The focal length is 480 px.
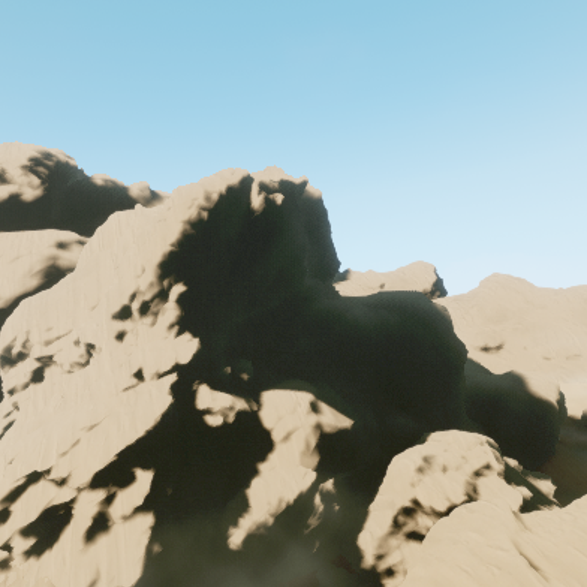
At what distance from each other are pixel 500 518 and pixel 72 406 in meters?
42.7

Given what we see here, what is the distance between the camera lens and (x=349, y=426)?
49587 millimetres

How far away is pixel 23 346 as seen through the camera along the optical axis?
2441 inches

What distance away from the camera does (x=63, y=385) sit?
56.4m

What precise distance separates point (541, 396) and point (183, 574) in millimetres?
53955

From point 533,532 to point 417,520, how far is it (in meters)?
17.2

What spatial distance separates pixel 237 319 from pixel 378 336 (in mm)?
19361

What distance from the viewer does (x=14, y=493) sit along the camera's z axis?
42616 mm

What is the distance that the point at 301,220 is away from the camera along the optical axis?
2645 inches

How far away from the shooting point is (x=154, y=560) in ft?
126

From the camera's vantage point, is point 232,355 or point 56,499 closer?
point 56,499

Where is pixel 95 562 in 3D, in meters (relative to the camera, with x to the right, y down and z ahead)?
(-15.82, 21.52, 38.28)

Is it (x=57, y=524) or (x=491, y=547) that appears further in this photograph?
(x=57, y=524)

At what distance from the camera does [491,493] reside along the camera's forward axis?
42.8 meters

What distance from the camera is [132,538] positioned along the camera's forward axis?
125ft

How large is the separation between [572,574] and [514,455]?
43.5 m

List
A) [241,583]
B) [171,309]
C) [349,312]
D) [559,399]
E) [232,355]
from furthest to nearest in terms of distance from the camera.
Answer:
[559,399] → [349,312] → [232,355] → [171,309] → [241,583]

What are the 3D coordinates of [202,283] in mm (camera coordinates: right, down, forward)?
(-9571, -925, 50859)

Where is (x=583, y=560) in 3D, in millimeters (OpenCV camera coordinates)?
(15134, 14011, 24592)

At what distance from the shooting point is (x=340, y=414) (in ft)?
165

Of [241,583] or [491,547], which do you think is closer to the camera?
[491,547]

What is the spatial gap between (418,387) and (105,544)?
38.5 m

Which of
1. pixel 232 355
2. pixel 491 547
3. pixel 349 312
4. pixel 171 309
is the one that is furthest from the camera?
pixel 349 312
